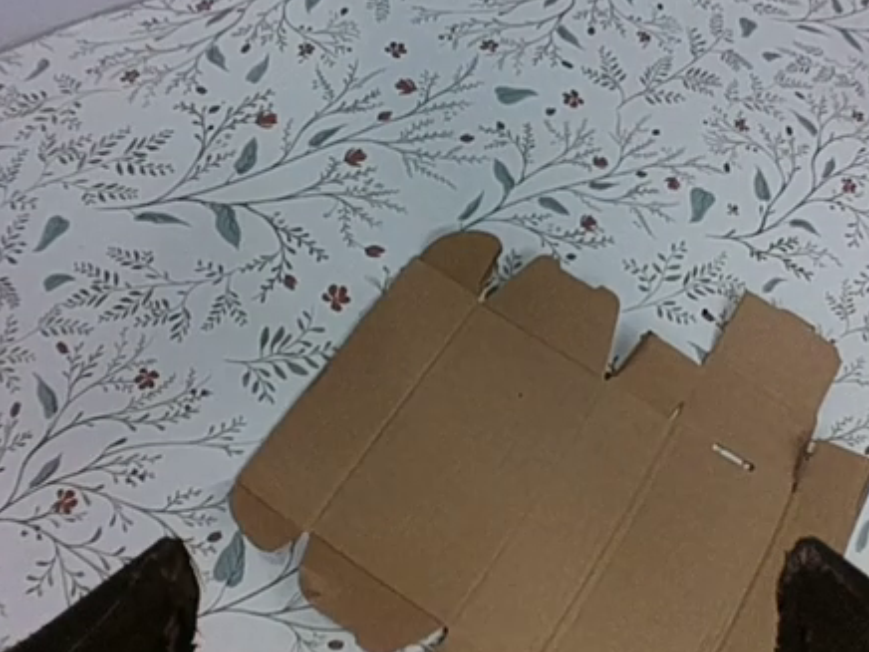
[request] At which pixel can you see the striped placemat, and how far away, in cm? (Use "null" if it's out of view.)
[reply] null
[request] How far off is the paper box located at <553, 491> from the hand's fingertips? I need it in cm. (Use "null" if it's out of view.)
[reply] 28.8
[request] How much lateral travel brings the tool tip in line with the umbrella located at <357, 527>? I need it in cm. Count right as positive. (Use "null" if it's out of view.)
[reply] null
